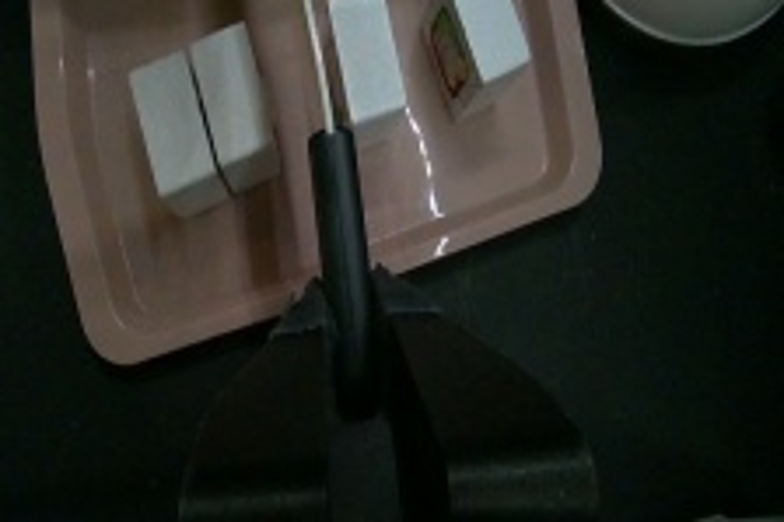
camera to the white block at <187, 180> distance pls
7.6 inches.
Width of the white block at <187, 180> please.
0.8 inches.
